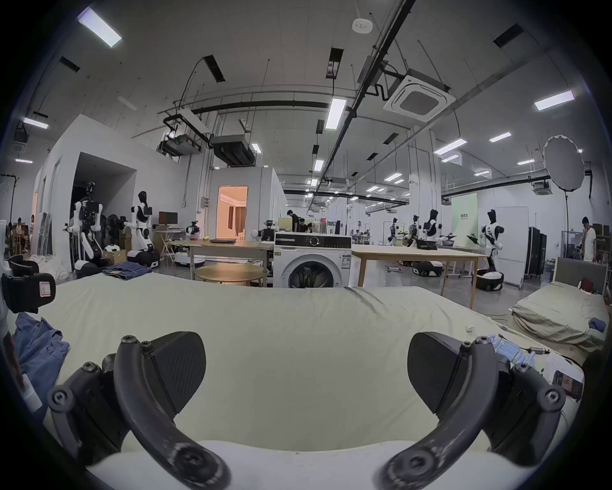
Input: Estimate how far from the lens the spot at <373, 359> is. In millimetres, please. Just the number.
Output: 360
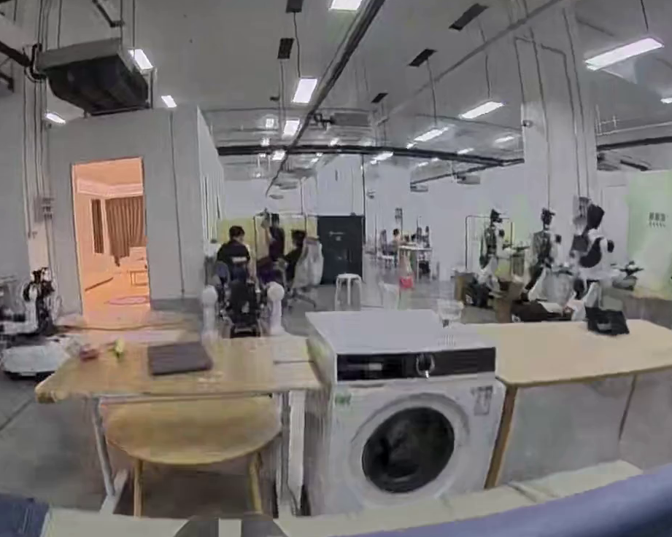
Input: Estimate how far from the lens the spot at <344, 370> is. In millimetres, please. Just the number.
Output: 1250
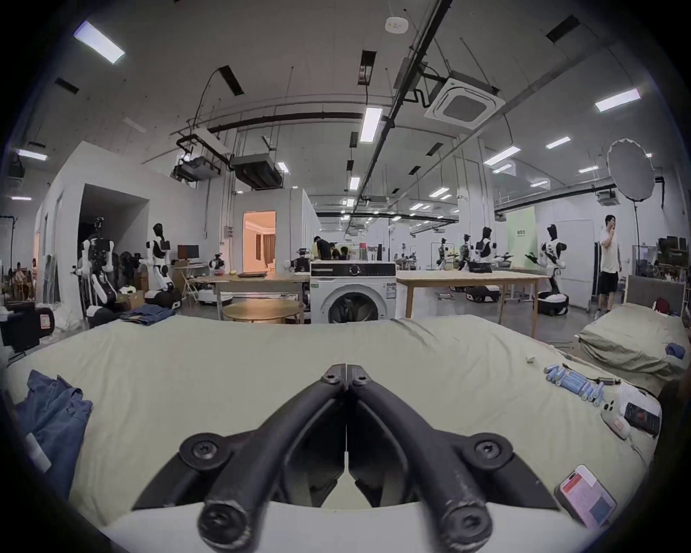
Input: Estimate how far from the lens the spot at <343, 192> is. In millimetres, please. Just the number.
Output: 8390
